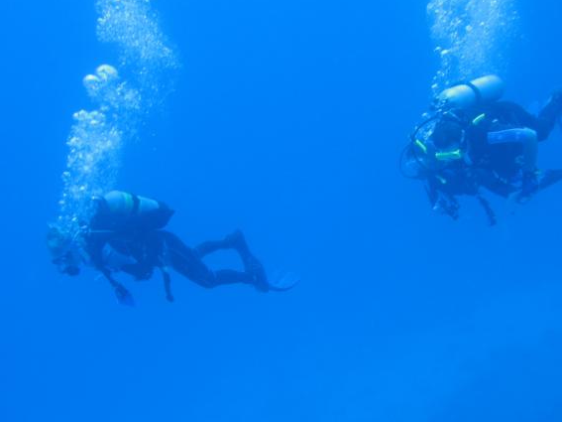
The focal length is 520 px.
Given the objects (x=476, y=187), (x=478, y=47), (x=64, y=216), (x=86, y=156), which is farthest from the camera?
(x=478, y=47)

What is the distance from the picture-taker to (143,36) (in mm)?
23990

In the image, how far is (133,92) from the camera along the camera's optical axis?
19.1 m

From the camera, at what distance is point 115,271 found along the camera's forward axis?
7068mm

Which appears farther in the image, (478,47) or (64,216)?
(478,47)

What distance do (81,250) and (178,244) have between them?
4.77ft

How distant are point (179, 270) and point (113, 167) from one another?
6468 mm

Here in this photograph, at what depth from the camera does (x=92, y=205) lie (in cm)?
655

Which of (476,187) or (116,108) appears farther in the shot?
(116,108)

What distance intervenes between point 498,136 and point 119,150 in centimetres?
1075

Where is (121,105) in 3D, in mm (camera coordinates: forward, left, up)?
(18347, 5481, 3603)

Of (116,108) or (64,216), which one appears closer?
(64,216)

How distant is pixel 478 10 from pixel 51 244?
16.4m

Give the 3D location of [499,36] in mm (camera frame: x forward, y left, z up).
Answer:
(16590, -6940, 5544)

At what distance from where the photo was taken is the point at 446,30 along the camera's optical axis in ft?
53.3

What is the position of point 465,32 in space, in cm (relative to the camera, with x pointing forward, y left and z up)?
(1752, -618, 597)

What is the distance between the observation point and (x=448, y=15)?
604 inches

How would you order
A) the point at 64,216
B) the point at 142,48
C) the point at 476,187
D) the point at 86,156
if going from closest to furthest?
1. the point at 476,187
2. the point at 64,216
3. the point at 86,156
4. the point at 142,48

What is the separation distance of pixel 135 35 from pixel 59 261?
1956cm

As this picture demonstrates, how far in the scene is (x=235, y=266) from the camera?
30278mm

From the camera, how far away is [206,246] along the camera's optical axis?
28.5ft

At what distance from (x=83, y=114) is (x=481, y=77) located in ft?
39.9

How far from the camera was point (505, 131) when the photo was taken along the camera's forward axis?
555 centimetres
